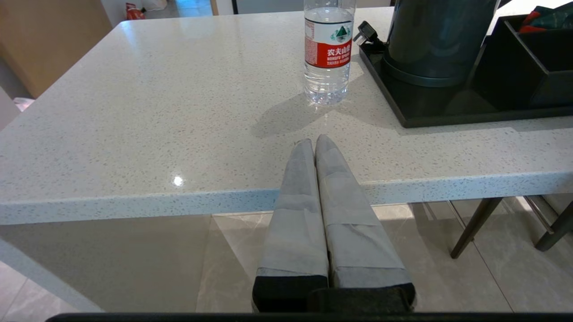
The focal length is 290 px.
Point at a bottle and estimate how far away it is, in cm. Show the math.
Position in the image: (329, 14)
Edge pixels: (305, 52), (350, 52)
Size in the image = 350 - 305 = 45 px
True size: about 5.9 cm
Distance from the camera = focal length * true size / size in the image = 290 * 5.9 / 45 = 38.0 cm
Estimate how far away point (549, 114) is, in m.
0.39
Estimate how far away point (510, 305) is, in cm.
105.3
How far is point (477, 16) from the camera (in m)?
0.39
